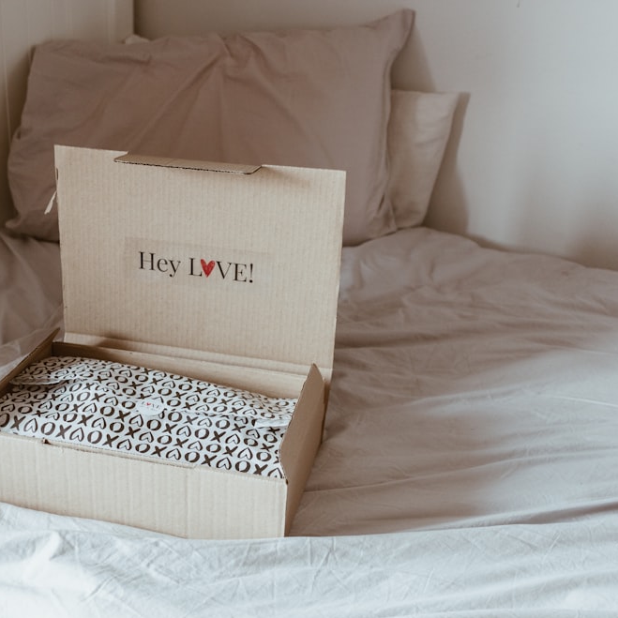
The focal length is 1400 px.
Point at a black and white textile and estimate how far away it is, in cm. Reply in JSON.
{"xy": [144, 413], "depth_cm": 152.5}
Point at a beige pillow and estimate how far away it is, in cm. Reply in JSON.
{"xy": [218, 109], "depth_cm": 218.8}
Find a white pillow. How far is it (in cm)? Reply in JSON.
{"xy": [416, 150], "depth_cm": 227.8}
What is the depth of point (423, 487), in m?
1.54
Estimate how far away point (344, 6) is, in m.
2.34
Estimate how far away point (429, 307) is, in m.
1.97
